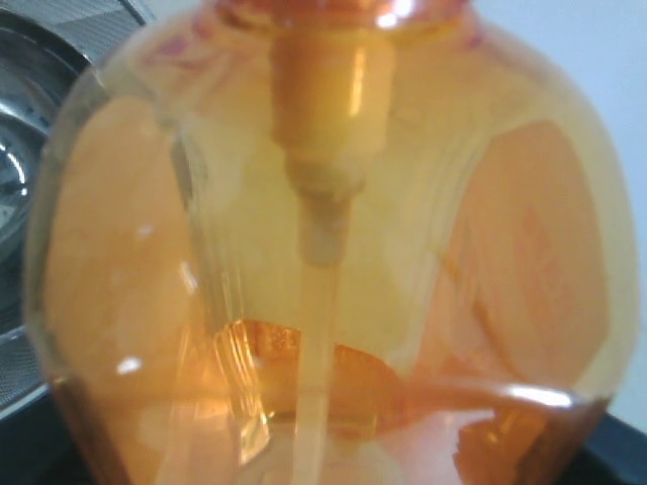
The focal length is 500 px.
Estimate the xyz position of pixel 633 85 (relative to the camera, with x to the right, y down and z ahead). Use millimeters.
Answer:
(182, -79, 294)

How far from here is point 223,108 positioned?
1.025 ft

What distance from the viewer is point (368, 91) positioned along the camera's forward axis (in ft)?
1.108

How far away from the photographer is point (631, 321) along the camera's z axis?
342mm

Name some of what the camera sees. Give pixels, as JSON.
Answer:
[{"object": "bottle", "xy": [324, 254]}]

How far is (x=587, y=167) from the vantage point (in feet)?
1.082

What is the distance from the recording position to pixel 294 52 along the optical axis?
34.0 cm

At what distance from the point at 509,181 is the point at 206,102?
7.90 inches

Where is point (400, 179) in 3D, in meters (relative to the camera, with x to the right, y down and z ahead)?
(0.051, -0.027, 0.324)

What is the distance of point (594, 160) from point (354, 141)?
0.157 m

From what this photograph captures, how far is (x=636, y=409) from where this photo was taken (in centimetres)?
32.5

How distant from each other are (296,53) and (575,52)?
0.175 metres

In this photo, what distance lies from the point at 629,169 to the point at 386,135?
15.4 centimetres

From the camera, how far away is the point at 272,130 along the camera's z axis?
12.48 inches

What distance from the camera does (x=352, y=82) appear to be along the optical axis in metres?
0.336
